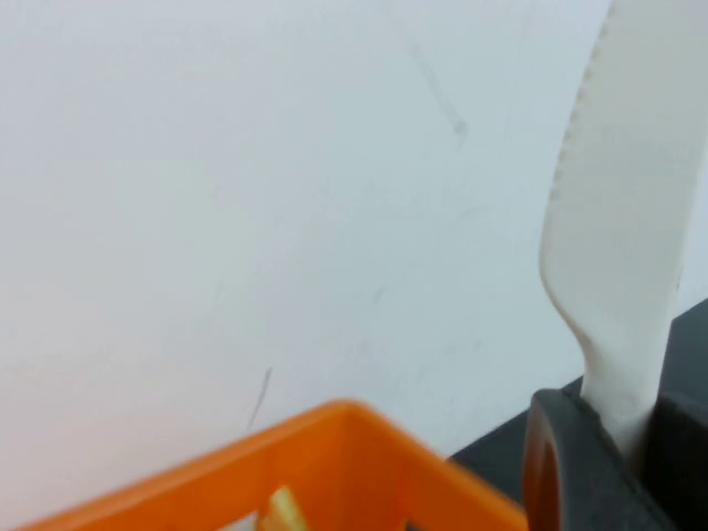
Please compute the straight-line distance between the spot at pixel [639, 403] and the spot at pixel [606, 505]. Use meters.
=> 0.036 meters
how far the spot at pixel [701, 464] from the spot at pixel [633, 448]
Use meters.
=> 0.017 meters
At what distance from the camera does the spot at pixel [633, 448] appear? Use meters.
=> 0.111 meters
distance camera the spot at pixel [639, 403]
Use meters.
=> 0.109 meters
Distance of the spot at pixel [581, 470] from the lens? Use meters.
=> 0.085 meters
I'd like the distance from the camera to the spot at pixel [701, 464]. Use meters.
=> 0.094 meters
distance camera the spot at pixel [606, 505]
Use meters.
=> 0.078 meters
Camera-to-spot at pixel [617, 457] range? Use meters.
=> 0.089 meters
